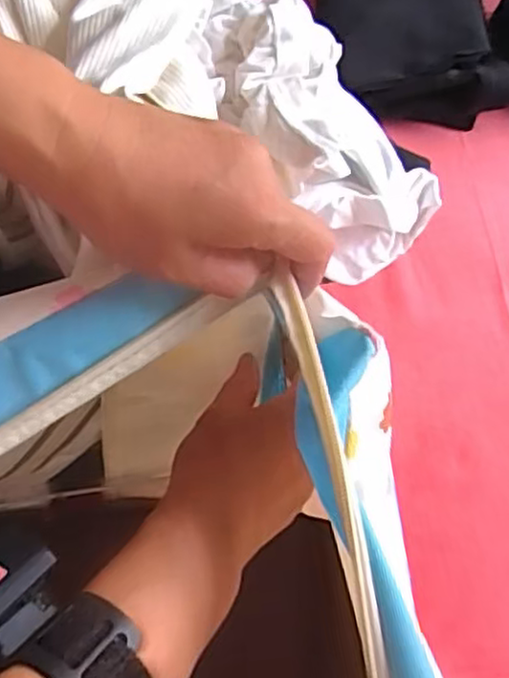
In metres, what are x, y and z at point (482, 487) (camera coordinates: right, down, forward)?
(0.190, 0.122, 0.616)

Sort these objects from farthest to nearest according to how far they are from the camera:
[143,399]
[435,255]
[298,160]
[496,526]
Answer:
[435,255], [496,526], [143,399], [298,160]

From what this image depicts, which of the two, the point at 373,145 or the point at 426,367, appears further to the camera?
the point at 426,367

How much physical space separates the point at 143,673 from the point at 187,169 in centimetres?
18.4

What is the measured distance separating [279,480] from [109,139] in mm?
185

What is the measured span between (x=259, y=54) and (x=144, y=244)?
23.5cm

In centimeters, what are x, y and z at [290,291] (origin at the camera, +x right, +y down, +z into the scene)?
(1.4, -2.2, 30.0)

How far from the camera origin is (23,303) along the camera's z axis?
30.4cm

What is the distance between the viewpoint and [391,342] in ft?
2.153

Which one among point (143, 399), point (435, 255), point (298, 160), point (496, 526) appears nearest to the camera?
point (298, 160)

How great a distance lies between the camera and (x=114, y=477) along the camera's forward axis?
516 millimetres

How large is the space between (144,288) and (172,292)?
0.042 feet

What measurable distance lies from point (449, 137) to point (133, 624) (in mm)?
691

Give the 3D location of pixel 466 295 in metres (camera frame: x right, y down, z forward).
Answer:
(0.201, -0.046, 0.686)

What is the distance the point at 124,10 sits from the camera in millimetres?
412

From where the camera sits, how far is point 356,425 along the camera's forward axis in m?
0.315

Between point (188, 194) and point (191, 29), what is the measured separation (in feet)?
0.790

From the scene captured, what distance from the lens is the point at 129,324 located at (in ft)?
1.014

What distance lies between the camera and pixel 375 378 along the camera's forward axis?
0.329 m

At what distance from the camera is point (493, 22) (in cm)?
88.5

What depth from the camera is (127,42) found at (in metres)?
0.402

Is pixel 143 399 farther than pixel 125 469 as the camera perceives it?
No
